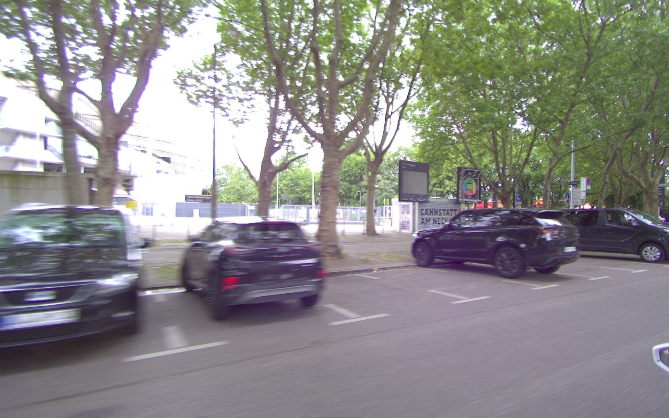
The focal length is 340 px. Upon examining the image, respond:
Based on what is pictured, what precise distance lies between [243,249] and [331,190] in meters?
7.00

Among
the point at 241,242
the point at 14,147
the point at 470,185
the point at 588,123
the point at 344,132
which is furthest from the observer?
the point at 14,147

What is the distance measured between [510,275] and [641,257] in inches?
293

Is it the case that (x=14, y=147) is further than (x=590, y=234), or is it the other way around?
(x=14, y=147)

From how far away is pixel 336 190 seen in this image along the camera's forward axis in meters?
11.8

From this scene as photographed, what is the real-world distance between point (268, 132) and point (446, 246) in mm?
11272

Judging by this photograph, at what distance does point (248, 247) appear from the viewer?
489cm

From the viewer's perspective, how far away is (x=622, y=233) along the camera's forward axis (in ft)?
42.1

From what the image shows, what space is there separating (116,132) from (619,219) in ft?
66.4

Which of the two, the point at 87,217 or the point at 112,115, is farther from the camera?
the point at 112,115

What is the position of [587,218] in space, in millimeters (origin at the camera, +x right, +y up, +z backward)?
(9608, -265, -13160)

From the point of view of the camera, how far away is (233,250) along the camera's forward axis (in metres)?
4.87

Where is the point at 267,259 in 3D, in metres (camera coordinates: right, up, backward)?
(-1.00, -0.66, -4.93)

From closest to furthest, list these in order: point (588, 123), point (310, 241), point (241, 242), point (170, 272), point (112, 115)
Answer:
point (241, 242) < point (310, 241) < point (170, 272) < point (112, 115) < point (588, 123)

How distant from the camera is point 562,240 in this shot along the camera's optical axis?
843 centimetres

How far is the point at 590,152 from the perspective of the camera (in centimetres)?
4226

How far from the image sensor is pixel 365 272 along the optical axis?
9.36 m

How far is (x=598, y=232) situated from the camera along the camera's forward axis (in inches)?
529

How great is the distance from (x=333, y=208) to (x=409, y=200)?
15.8m

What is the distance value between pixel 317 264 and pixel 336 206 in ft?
21.5

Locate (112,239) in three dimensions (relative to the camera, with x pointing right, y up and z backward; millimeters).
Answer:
(-3686, -442, -5639)

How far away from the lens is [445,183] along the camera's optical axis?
166 ft

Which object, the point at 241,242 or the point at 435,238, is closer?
the point at 241,242
